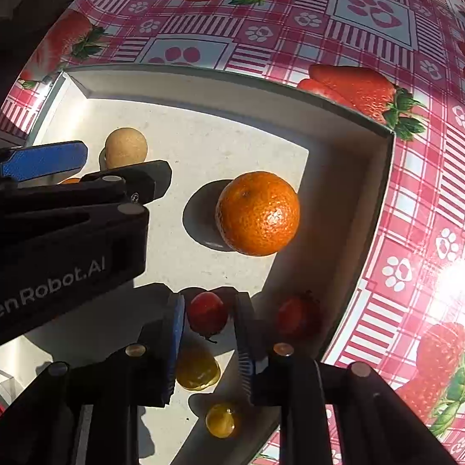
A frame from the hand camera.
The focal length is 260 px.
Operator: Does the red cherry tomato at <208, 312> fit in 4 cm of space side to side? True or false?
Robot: True
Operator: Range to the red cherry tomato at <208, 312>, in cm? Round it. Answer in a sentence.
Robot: The red cherry tomato at <208, 312> sits 12 cm from the camera.
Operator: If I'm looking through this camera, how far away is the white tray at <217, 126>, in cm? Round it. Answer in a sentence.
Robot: From where the picture was taken, the white tray at <217, 126> is about 14 cm away.
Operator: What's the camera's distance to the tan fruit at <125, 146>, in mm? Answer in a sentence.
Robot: The tan fruit at <125, 146> is at a depth of 132 mm.
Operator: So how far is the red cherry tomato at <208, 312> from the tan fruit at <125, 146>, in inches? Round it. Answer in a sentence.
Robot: A straight line from the red cherry tomato at <208, 312> to the tan fruit at <125, 146> would be 4 in long.
